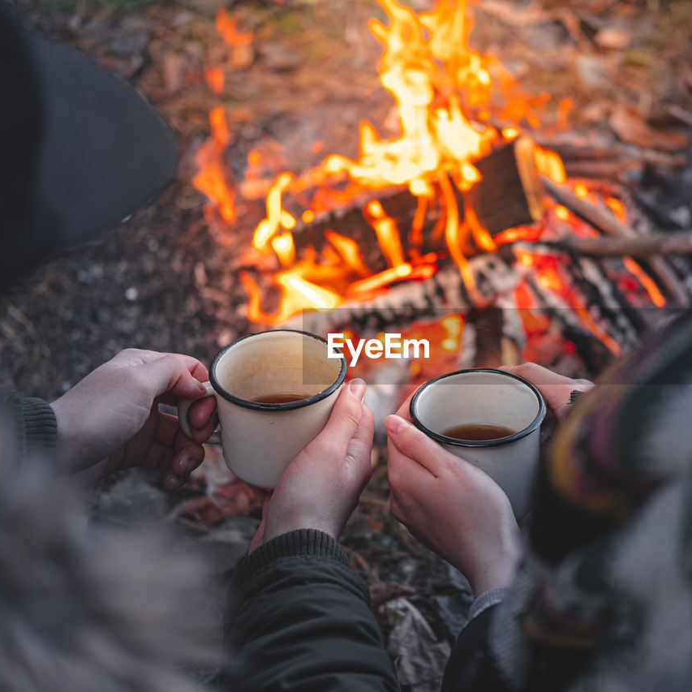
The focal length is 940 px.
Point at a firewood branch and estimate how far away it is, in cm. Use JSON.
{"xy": [642, 244], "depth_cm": 100.0}
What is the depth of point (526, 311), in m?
1.004
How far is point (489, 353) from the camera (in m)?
0.983
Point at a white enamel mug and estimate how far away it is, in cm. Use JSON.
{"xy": [269, 423], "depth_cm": 59.1}
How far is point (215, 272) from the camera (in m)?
1.095
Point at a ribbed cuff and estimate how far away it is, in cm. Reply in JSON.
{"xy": [291, 550], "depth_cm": 55.5}
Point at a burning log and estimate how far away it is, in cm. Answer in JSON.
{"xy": [425, 217], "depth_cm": 100.3}
